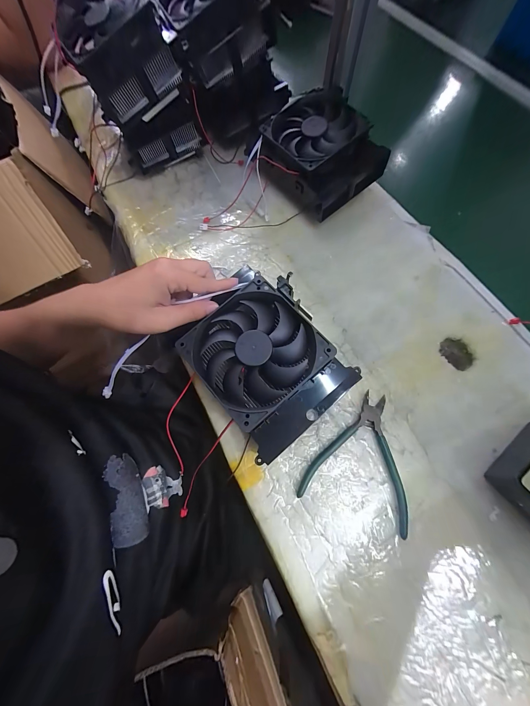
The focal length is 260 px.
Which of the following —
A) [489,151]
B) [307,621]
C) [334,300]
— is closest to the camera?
[307,621]

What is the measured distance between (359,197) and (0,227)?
60.4 centimetres

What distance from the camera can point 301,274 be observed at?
39.7 cm

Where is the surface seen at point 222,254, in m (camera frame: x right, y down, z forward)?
(-0.067, -0.157, 0.416)

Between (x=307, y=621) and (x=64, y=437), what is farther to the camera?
(x=307, y=621)

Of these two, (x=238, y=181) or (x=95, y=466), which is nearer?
(x=95, y=466)

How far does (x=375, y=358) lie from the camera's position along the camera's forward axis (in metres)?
0.35

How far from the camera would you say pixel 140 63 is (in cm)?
35.6

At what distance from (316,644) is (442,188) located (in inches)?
34.10

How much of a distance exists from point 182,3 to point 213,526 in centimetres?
78.9

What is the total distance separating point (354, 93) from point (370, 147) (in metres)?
0.18

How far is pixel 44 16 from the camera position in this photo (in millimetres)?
522

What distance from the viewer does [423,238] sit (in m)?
0.40

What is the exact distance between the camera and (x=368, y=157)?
38.0 centimetres

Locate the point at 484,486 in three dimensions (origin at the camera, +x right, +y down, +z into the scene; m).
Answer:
(0.243, 0.148, 0.290)

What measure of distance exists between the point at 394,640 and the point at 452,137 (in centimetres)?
86.7

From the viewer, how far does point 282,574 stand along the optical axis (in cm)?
27.2

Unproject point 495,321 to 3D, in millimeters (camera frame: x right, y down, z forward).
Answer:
(312, -42, 353)

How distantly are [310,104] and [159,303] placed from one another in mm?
408

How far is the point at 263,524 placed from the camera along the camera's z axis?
0.943ft

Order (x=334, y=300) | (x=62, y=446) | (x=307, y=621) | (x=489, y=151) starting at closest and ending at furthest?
1. (x=62, y=446)
2. (x=307, y=621)
3. (x=334, y=300)
4. (x=489, y=151)

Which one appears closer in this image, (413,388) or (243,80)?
(413,388)

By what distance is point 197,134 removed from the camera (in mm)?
453
